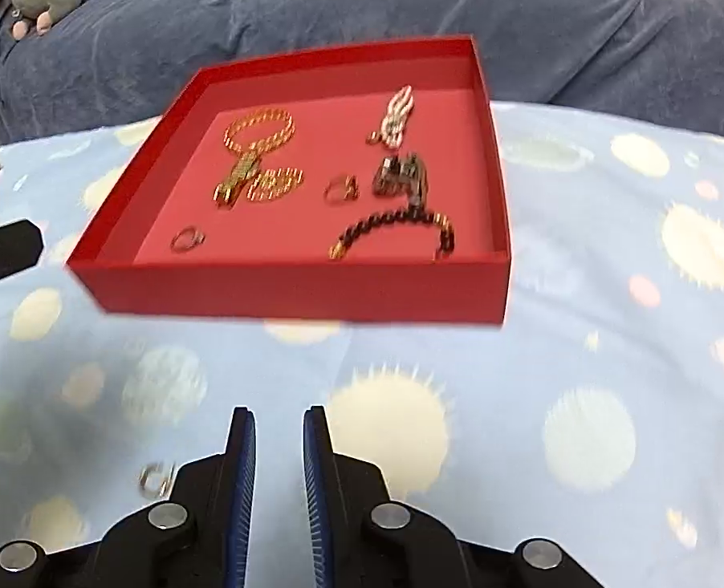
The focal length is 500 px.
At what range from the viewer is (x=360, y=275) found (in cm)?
22.1

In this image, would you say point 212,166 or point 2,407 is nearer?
point 2,407

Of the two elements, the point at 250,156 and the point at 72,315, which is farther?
the point at 250,156

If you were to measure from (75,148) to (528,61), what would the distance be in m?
0.646

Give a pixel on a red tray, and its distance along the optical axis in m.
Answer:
(300,285), 0.232 m

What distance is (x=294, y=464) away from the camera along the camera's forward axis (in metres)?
0.211

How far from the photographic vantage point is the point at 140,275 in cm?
24.2

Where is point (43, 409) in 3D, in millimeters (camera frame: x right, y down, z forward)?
(-185, 70, 242)

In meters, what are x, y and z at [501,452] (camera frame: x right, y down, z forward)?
(0.063, 0.068, 0.203)

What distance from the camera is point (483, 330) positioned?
240 millimetres

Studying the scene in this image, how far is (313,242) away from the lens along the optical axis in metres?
0.298

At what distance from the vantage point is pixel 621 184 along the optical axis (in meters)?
0.294

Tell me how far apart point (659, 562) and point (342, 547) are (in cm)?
17.0

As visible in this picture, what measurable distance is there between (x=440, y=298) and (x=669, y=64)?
698 millimetres

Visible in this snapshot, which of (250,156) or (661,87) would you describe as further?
(661,87)

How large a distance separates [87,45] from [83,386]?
90.4cm

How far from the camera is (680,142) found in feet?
1.040

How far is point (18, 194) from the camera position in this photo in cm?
40.4
